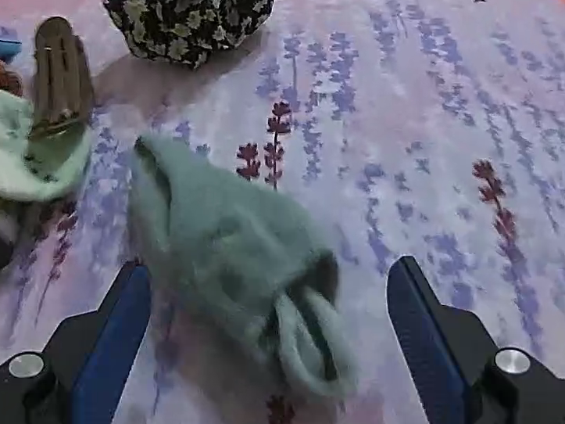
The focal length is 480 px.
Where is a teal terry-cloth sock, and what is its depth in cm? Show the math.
Location: (239, 252)
Edge pixels: (205, 317), (294, 201)
Size in the image = √((294 - 205)² + (317 - 201)²) = 146 px
Physical size ≈ 4.2 cm
Depth = focal length × physical size / size in the image = 480 × 4.2 / 146 = 13.8 cm
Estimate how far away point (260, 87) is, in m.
0.222
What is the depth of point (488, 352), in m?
0.073
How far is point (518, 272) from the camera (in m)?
0.144
